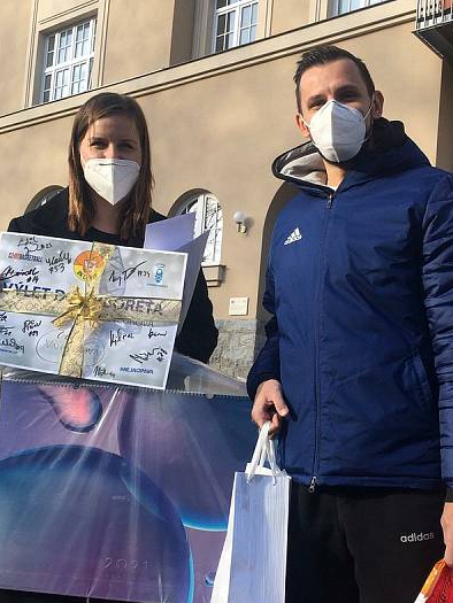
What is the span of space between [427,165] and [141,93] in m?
13.9

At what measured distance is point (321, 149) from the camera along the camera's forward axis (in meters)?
1.97

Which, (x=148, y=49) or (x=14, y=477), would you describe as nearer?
(x=14, y=477)

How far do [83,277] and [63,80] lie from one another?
54.0 ft

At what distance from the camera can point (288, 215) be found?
2.08 m

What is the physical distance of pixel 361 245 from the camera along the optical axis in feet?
5.78

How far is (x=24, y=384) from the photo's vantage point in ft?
6.69

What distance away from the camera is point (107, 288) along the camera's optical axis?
82.4 inches

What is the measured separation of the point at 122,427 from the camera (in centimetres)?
200

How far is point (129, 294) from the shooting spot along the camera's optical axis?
2.08 m

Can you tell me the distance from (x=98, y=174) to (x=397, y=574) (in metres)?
1.40

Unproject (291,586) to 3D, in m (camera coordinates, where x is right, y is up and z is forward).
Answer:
(0.16, -0.69, 1.80)

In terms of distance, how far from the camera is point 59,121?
16.8 meters

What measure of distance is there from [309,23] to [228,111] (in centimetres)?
206

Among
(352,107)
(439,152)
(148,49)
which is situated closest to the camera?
(352,107)

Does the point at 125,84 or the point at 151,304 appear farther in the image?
the point at 125,84

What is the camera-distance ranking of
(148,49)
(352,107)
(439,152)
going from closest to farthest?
(352,107) < (439,152) < (148,49)

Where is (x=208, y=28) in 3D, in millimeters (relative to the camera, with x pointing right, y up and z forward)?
(-339, 5309, 15209)

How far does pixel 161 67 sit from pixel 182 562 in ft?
46.0

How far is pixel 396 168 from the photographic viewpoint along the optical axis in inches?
72.5

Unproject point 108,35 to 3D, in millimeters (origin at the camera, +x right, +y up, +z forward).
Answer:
(-2393, 5419, 15986)

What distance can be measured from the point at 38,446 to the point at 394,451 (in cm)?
94

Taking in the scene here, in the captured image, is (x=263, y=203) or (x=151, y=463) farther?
(x=263, y=203)
